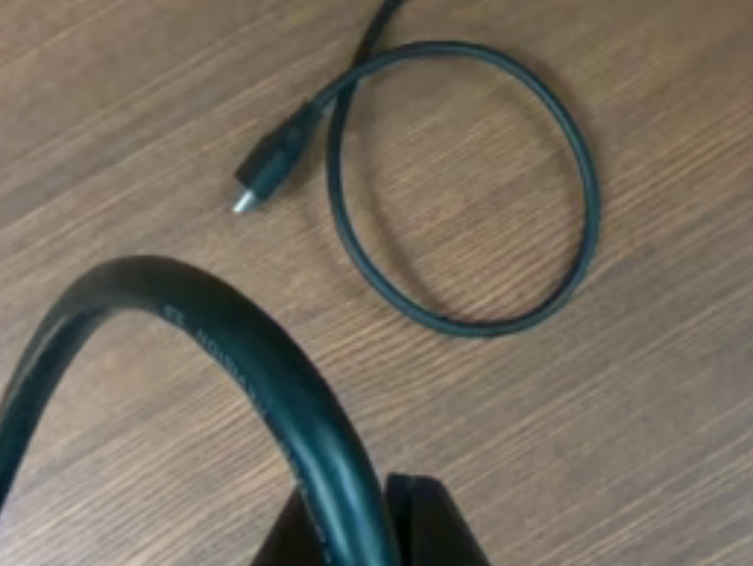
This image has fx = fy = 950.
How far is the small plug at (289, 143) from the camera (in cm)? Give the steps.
Actual span ~ 4.3 cm
Edges: (244, 189), (319, 114)
Span in the image = sqrt((319 - 244)**2 + (189 - 114)**2) = 106 px
Distance = focal length * actual span / span in the image = 950 * 4.3 / 106 = 38.5 cm
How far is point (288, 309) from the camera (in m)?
0.37
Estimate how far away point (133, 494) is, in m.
0.35
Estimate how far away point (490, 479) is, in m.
0.34
